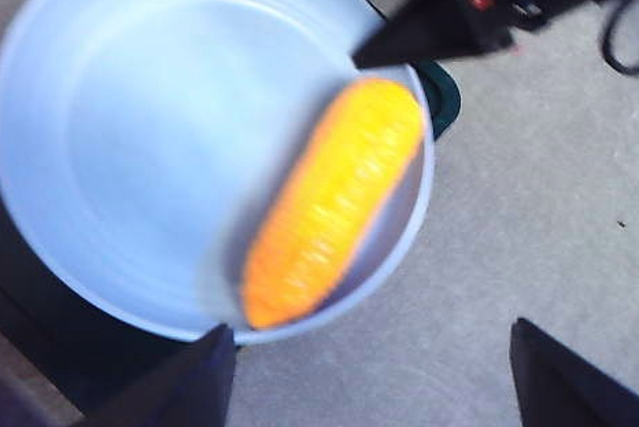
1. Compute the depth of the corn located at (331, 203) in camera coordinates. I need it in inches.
Around 10.8 inches.
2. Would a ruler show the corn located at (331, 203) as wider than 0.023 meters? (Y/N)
Y.
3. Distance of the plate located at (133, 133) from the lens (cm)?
Around 29.6 centimeters.
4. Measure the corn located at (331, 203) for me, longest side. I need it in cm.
Around 12.9 centimeters.
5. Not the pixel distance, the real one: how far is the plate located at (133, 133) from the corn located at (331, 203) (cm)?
Around 10.3 centimeters.
